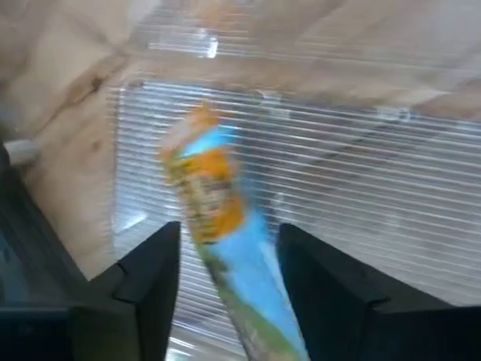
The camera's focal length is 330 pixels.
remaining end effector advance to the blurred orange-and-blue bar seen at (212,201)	1.1 cm.
